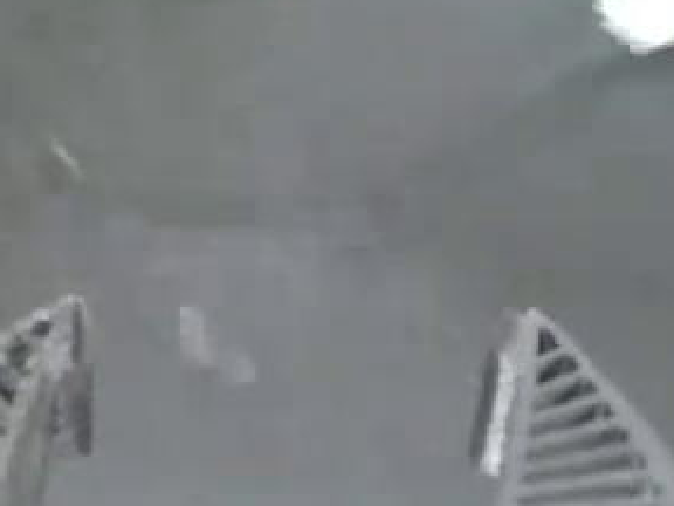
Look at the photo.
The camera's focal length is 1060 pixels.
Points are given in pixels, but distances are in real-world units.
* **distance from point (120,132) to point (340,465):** 0.08 m
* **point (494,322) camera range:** 0.23 m
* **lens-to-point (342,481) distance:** 0.23 m
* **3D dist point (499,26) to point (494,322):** 0.06 m
